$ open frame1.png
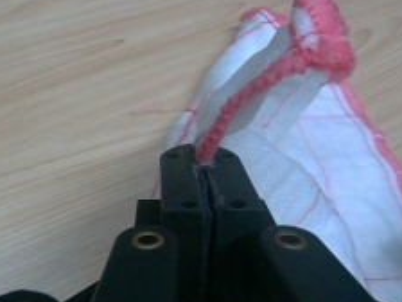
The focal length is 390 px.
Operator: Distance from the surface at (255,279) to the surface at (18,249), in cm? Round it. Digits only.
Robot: 12
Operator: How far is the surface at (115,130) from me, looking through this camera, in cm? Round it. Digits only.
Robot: 20
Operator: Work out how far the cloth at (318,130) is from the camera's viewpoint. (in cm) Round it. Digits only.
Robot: 22
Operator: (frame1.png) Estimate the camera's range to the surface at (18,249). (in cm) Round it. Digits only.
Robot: 16
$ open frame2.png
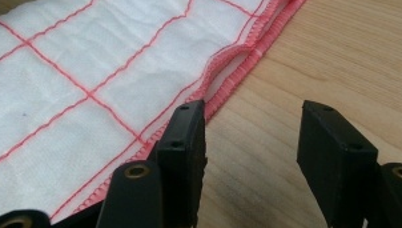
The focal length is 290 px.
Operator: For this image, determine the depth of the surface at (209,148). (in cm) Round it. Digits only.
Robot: 13
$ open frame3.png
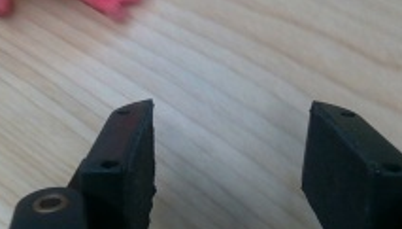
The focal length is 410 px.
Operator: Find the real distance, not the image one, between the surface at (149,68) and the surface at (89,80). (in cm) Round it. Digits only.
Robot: 2
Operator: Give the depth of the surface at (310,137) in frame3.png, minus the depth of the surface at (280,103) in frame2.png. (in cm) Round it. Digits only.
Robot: -4
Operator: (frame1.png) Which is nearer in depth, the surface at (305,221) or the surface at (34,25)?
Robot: surface at (305,221)
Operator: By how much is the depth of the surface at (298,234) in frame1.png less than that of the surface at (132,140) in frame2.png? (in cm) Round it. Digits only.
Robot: 5
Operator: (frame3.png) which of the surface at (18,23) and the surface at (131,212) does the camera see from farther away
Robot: surface at (18,23)
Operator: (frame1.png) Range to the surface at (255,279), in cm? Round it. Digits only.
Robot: 8
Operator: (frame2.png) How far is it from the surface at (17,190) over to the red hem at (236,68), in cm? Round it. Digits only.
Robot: 11
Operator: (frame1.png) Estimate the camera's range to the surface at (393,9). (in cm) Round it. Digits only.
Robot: 32
